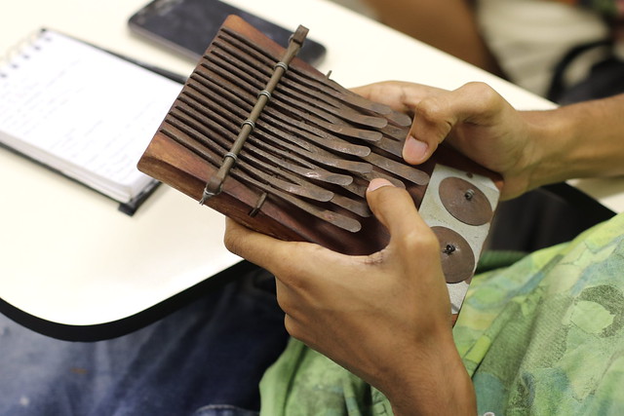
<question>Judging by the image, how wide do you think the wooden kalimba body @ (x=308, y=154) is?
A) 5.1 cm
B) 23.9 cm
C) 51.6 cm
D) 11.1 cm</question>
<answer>D)</answer>
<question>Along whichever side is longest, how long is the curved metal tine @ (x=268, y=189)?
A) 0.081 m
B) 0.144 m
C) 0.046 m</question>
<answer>B)</answer>
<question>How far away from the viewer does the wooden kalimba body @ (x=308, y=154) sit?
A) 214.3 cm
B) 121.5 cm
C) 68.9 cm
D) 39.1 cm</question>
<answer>C)</answer>
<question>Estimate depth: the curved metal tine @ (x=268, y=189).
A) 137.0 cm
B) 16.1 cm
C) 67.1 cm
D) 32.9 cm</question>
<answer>C)</answer>
